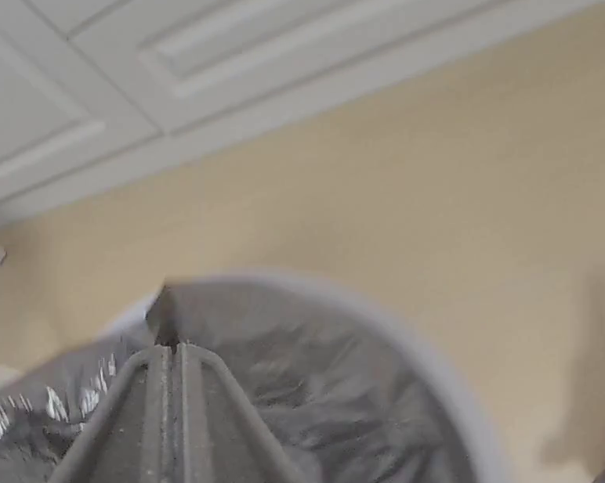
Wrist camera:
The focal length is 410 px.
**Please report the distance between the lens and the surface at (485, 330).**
Close to 37.9 cm.

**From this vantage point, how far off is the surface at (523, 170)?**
Around 40.7 cm.

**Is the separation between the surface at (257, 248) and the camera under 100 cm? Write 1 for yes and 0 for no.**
1

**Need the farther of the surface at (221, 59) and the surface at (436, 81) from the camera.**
The surface at (436, 81).

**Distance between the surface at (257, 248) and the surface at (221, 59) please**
Approximately 21.6 cm.

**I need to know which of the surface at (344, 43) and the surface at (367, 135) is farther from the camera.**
It's the surface at (367, 135).

